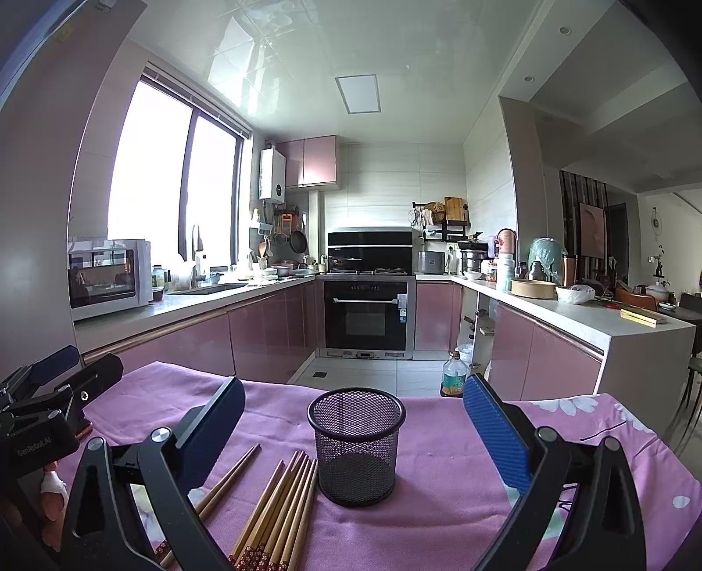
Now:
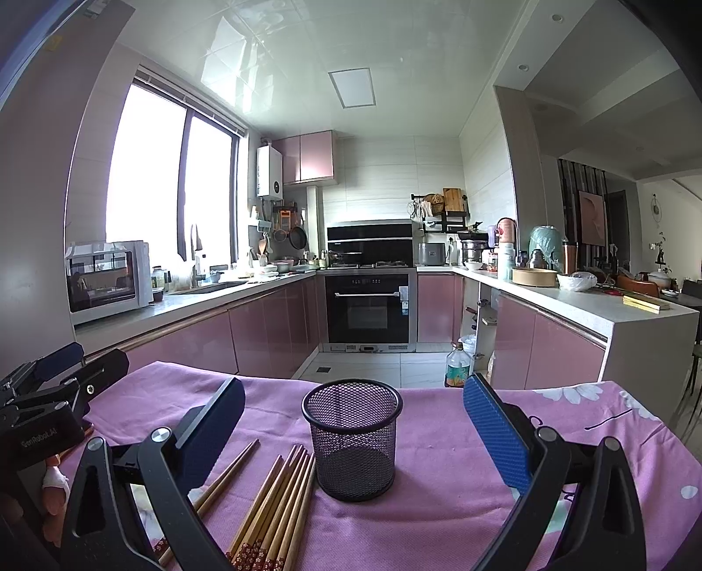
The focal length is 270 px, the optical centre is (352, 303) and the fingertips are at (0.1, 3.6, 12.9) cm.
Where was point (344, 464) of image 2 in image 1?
[347, 470]
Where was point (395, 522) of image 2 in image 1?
[396, 527]
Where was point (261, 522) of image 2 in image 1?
[264, 526]
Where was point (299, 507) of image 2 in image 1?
[302, 511]
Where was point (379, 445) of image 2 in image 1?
[381, 452]
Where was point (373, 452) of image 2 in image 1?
[374, 459]
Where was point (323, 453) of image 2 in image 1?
[325, 459]
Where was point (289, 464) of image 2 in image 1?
[291, 469]
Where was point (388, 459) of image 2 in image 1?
[389, 466]
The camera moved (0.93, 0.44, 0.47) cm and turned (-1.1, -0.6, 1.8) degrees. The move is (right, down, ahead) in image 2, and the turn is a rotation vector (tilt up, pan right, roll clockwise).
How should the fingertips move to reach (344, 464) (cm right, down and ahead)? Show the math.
In image 1: (347, 470)
Lens distortion: too large to triangulate
Estimated depth ≈ 19.4 cm
Right of the camera ≈ -0.7 cm
Down from the camera ≈ 13.2 cm
Offset = (right, down, depth) - fingertips = (-0.7, 13.2, 19.4) - (0.1, 3.6, 12.9) = (-0.8, 9.6, 6.5) cm
Between the fingers? no
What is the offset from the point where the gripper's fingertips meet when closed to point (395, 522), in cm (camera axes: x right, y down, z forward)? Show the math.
In image 1: (396, 527)
Lens distortion: too large to triangulate
Estimated depth ≈ 17.1 cm
Right of the camera ≈ 3.6 cm
Down from the camera ≈ 18.7 cm
Offset = (right, down, depth) - fingertips = (3.6, 18.7, 17.1) - (0.1, 3.6, 12.9) = (3.5, 15.1, 4.2) cm
Between the fingers? no
